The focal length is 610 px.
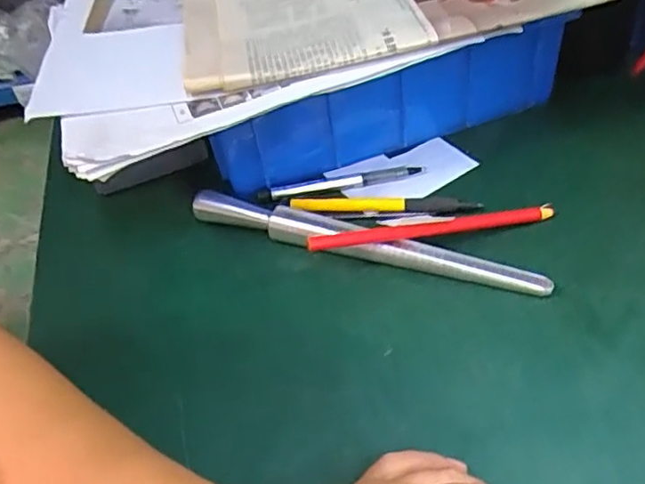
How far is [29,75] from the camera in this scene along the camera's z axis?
2.298 meters

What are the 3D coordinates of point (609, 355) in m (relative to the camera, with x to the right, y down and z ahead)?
(0.157, 0.062, 0.324)

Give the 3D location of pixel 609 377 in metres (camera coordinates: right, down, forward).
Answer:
(0.153, 0.072, 0.315)

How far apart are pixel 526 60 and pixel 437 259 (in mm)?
182

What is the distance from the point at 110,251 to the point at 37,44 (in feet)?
7.154

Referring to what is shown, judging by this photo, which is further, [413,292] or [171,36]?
[171,36]

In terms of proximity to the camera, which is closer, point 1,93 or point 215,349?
point 215,349

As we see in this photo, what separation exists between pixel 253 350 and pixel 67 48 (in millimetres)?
328

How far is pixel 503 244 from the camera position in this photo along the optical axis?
0.393 m

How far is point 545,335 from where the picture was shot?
33.9 cm

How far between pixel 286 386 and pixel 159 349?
9.0cm

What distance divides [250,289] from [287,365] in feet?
0.214

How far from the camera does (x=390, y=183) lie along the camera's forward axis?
44.0cm

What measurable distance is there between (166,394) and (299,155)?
200mm

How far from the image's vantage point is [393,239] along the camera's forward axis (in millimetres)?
384

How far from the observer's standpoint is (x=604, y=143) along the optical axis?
0.450m

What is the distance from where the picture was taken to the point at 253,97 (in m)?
0.393

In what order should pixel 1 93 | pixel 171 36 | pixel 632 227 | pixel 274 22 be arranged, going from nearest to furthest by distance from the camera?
pixel 632 227, pixel 274 22, pixel 171 36, pixel 1 93

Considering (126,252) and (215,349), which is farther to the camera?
(126,252)

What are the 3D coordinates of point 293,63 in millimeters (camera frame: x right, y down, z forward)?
(-18, -110, 376)

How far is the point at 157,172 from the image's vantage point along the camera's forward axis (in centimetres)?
48.5

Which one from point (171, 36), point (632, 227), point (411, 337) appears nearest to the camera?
point (411, 337)

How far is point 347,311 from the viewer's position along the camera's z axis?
36.9cm
